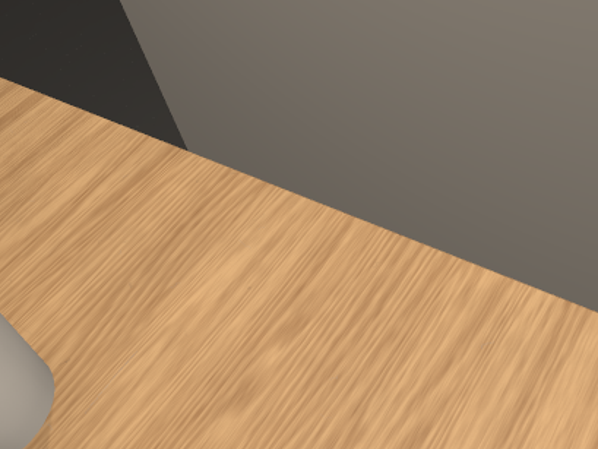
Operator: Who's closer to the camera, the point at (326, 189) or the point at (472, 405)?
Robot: The point at (472, 405).
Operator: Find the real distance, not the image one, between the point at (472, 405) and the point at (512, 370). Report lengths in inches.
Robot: 1.0 inches
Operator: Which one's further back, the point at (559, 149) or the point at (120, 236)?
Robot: Looks like the point at (559, 149).
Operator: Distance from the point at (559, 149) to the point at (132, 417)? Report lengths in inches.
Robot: Best guess: 20.4 inches.
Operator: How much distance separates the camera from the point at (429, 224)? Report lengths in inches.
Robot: Approximately 30.5 inches.
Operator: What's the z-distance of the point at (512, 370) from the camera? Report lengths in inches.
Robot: The depth is 8.6 inches.
